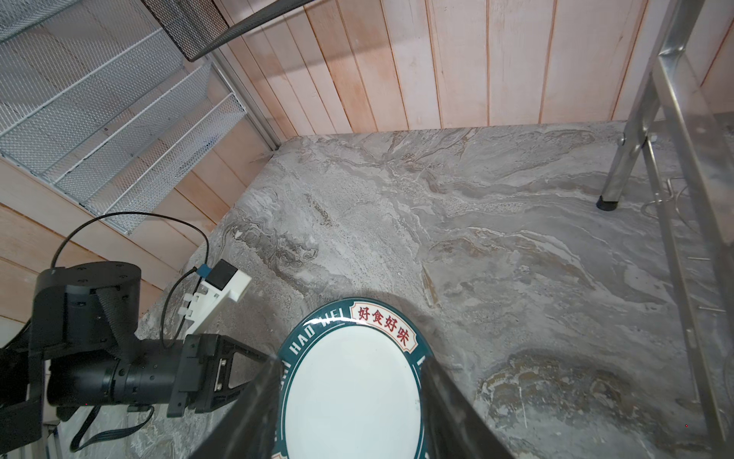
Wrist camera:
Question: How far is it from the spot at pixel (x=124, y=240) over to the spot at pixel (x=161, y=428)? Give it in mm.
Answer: Around 366 millimeters, point to point.

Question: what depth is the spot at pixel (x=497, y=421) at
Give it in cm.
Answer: The spot at pixel (x=497, y=421) sits about 21 centimeters away.

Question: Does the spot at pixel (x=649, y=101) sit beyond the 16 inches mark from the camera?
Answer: No.

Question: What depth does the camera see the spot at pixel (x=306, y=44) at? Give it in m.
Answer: Roughly 0.49 meters from the viewpoint.

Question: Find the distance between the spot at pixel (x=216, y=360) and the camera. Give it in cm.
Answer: About 26 centimeters from the camera.

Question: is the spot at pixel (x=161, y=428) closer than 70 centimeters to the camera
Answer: Yes.

